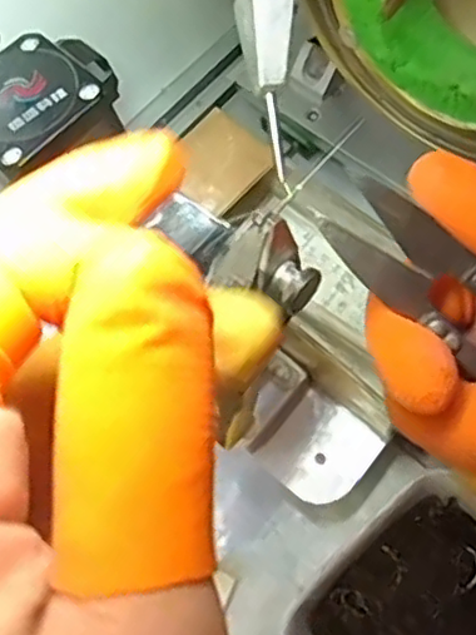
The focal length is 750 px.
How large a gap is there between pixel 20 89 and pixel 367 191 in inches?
5.28

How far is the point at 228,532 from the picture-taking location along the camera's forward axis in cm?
28.8

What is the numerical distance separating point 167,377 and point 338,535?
0.20 metres

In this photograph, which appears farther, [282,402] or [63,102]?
[282,402]

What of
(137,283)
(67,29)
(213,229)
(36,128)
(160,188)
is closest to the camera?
(137,283)

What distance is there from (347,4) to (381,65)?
0.02m

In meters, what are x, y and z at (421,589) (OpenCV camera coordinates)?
(0.061, 0.087, 0.258)

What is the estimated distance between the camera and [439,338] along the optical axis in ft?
0.53

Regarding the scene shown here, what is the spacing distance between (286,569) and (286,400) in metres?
0.06

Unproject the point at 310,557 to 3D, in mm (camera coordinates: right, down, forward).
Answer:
(27, 83, 282)

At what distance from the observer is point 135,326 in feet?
0.33

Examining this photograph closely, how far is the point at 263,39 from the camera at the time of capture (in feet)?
0.53

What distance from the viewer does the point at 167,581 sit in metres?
0.10

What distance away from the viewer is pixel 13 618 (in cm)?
9.6

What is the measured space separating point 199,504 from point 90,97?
0.550 ft

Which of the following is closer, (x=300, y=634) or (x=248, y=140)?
(x=300, y=634)

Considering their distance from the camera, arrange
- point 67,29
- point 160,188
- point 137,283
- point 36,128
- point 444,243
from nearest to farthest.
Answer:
1. point 137,283
2. point 160,188
3. point 444,243
4. point 36,128
5. point 67,29

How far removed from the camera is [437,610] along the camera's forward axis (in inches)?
10.09

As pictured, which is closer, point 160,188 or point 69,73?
point 160,188

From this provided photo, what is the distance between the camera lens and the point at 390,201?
157 mm

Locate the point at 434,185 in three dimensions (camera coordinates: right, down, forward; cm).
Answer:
(4.2, -2.8, 15.4)

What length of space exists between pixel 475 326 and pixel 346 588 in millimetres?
116

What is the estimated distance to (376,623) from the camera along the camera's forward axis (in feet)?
0.84
